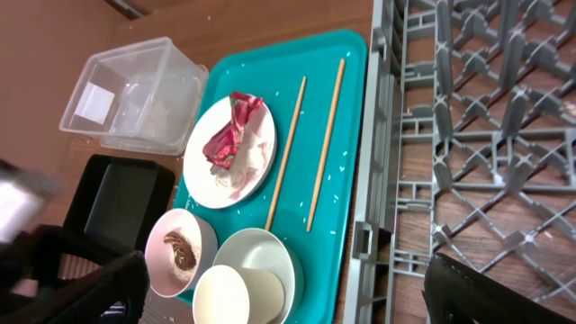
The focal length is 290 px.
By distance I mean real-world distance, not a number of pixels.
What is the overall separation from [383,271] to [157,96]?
1.376 ft

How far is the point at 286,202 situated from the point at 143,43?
15.84 inches

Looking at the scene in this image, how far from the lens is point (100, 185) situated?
0.661 meters

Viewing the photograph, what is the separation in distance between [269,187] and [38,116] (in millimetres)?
731

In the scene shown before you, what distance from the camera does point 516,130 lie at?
259 millimetres

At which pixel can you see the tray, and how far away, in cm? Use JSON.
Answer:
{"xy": [322, 263], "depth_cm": 34.1}

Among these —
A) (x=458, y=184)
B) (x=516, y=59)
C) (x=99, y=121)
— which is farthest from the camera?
(x=99, y=121)

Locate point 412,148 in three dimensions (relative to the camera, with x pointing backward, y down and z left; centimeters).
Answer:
(-32.6, -1.3, -14.2)

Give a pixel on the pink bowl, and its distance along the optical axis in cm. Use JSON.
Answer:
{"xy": [181, 252], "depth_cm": 42.5}

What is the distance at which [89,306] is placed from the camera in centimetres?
6.8

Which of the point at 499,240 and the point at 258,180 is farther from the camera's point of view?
the point at 258,180

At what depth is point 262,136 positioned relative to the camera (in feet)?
1.422

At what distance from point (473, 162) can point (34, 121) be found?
0.967 m

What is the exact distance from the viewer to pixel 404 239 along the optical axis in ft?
0.997

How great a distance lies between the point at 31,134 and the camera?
2.462 feet

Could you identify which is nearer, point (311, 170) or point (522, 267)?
point (522, 267)

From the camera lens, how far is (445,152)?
0.298 meters

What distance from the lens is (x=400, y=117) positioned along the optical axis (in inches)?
12.91

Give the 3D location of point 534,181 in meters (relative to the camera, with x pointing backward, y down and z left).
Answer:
(-0.259, 0.018, -0.223)
